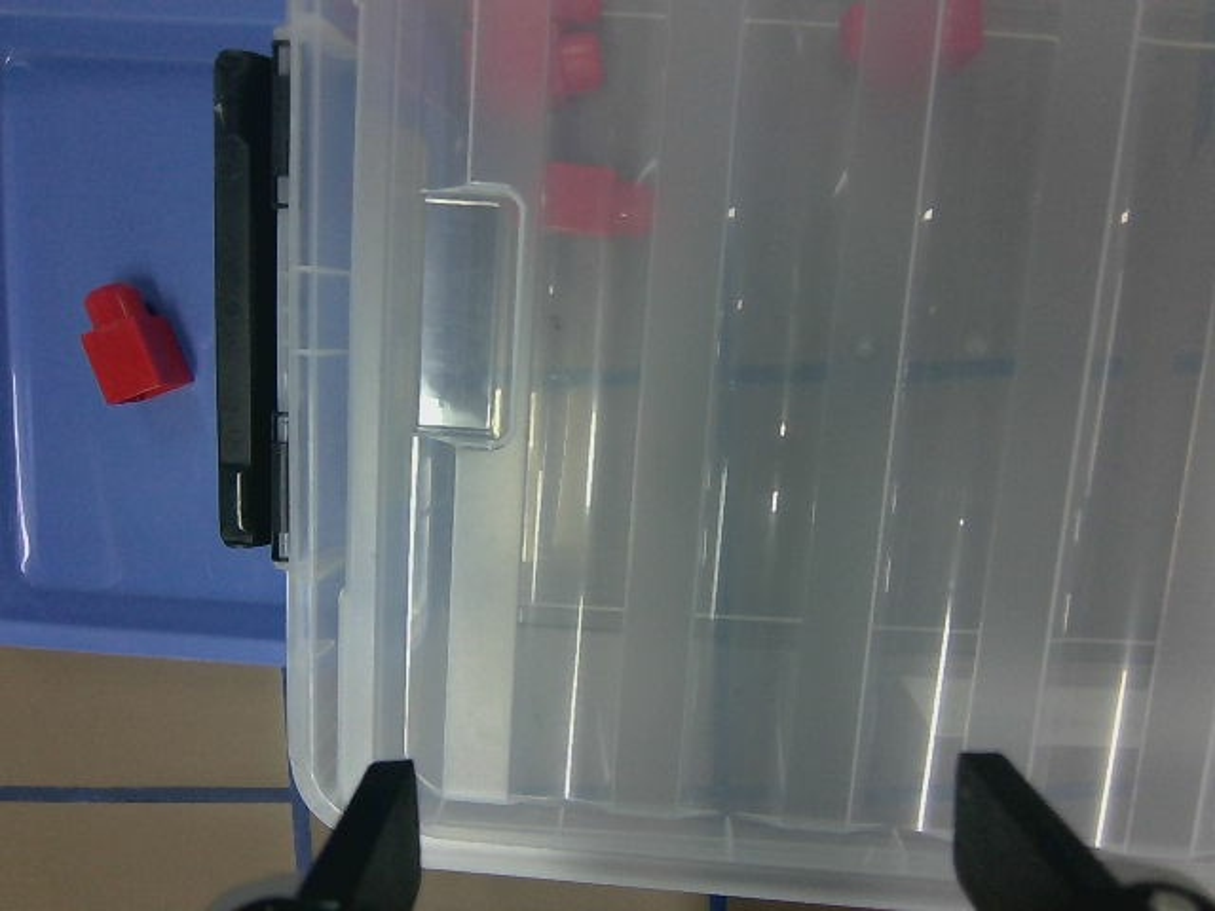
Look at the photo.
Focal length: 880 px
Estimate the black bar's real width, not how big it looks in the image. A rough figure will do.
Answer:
Around 21 mm
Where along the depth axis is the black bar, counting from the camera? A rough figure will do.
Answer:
Around 306 mm
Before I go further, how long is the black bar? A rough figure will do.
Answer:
Around 170 mm
